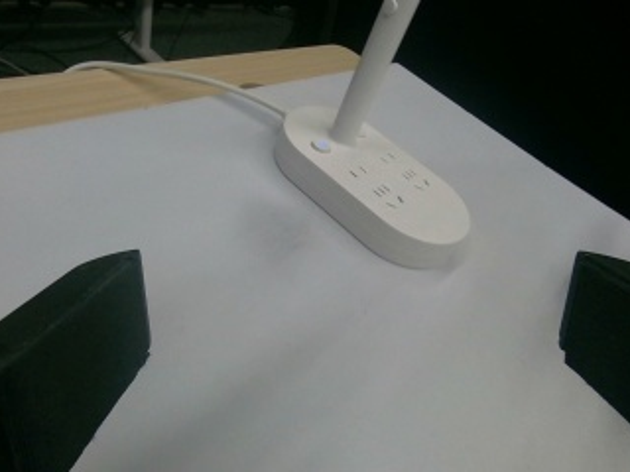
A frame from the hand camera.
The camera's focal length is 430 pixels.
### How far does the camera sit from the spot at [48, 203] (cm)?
Roughly 25.9 cm from the viewpoint.

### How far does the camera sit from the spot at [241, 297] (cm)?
Roughly 25.7 cm from the viewpoint.

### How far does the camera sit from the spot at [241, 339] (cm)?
Roughly 23.9 cm from the viewpoint.

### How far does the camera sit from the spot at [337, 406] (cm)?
Roughly 23.0 cm from the viewpoint.

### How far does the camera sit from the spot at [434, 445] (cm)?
Roughly 23.2 cm from the viewpoint.

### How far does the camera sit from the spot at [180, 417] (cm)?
Roughly 20.1 cm from the viewpoint.

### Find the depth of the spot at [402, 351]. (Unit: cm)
Close to 26.9 cm.

